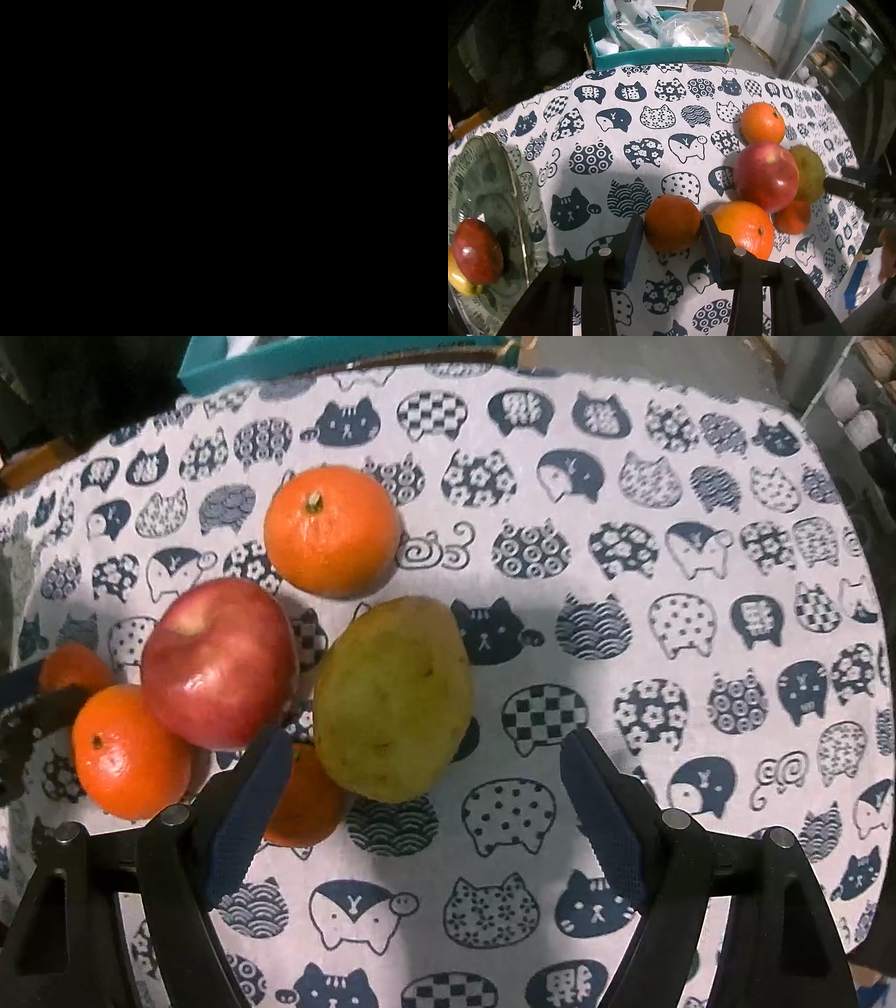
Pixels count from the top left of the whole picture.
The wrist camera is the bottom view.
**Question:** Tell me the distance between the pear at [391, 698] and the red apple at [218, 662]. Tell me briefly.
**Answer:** The pear at [391, 698] and the red apple at [218, 662] sit about 0.065 metres from each other.

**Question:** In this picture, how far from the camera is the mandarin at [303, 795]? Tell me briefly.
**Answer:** The distance between the lens and the mandarin at [303, 795] is 0.141 metres.

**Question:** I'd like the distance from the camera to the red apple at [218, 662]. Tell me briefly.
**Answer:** Seen from the camera, the red apple at [218, 662] lies at a depth of 0.134 metres.

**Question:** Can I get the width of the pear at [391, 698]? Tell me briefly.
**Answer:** The true width of the pear at [391, 698] is 0.056 metres.

